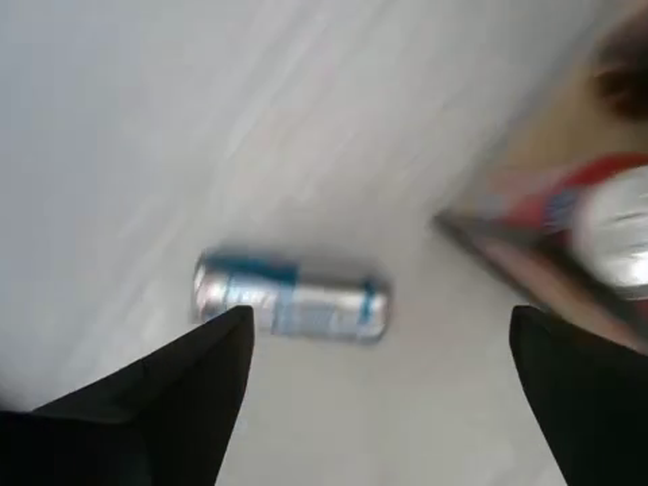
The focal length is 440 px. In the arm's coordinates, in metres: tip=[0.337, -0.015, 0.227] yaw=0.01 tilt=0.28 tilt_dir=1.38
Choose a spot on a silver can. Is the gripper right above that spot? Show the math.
Silver can: pixel (315, 301)
Spot straight below the gripper: (335, 249)
Offset right in the image: about -0.017 m
Offset up in the image: about -0.034 m
Image right, in the arm's axes = (cos(yaw), sin(yaw)) = (cos(0.01), sin(0.01)) = (1.000, 0.010)
Image up, in the arm's axes = (-sin(yaw), cos(yaw)) = (-0.010, 1.000)
Move = offset right * image right + offset up * image up = -0.017 * (1.000, 0.010) + (-0.034) * (-0.010, 1.000) = (-0.017, -0.034) m
New position = tip + move = (0.337, -0.015) + (-0.017, -0.034) = (0.320, -0.049) m
Length of the move = sqrt((-0.017)^2 + (-0.034)^2) = 0.038 m
Lined up (within 0.02 m)? 0.038 >= 0.02, so no
